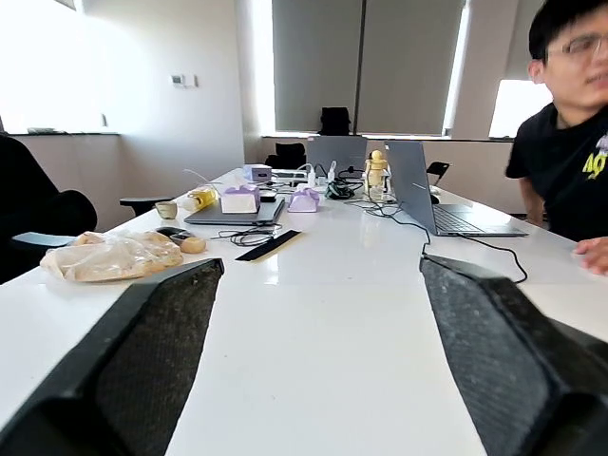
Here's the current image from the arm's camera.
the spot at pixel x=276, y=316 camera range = 0.391 meters
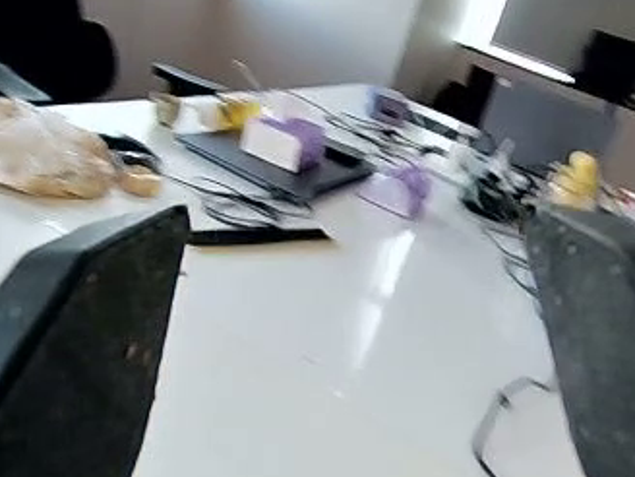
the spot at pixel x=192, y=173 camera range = 0.840 meters
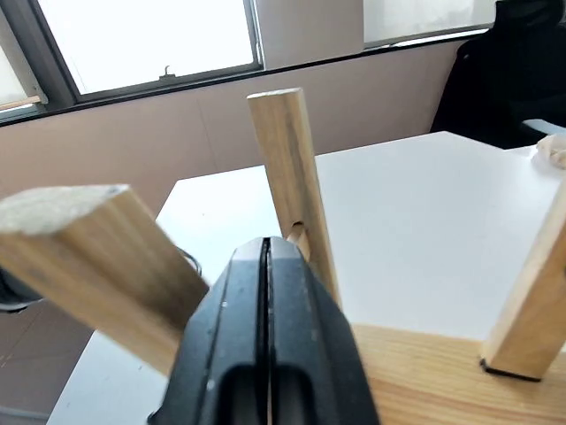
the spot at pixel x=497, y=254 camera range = 0.335 meters
